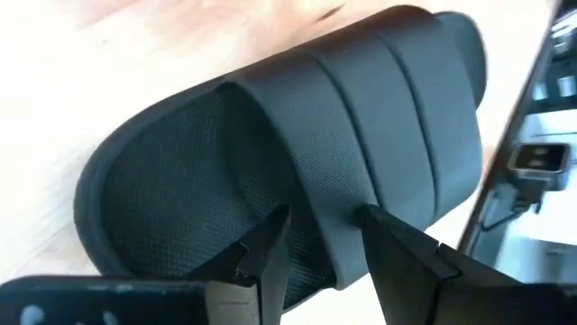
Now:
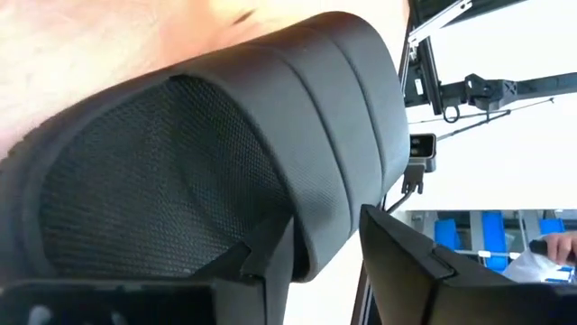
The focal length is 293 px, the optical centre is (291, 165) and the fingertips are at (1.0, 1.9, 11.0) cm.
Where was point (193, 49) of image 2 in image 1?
[278, 44]
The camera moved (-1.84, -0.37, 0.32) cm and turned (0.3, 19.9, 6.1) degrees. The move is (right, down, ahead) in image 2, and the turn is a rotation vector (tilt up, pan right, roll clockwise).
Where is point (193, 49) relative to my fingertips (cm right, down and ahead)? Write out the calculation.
Match in image 1: (278, 44)
Lens distortion: small
Without the rotation = (278, 44) rotated by (-0.3, -19.9, -6.1) degrees = (156, 43)
Shift in x = 156 - 193 = -37 px
Pixels from centre = 156 - 291 = -135 px
Depth = (focal length · move right - pixels from centre · move ahead) / shift = (293 · (-1.84) - (-135) · 0.32) / (-37) = (-539.12 - (-43.2)) / (-37) = -495.92 / (-37) = 13.4 cm
Right of the camera = (x - centre x) · depth / focal length = (193 - 291) · 13.4 / 293 = -4.5 cm
Down from the camera = (y - centre y) · depth / focal length = (49 - 165) · 13.4 / 293 = -5.3 cm
Offset = (right, down, depth) - fingertips = (-4.5, -5.3, 13.4) - (1.0, 1.9, 11.0) = (-5.5, -7.2, 2.4) cm
Would closing now pinch that exact spot? no
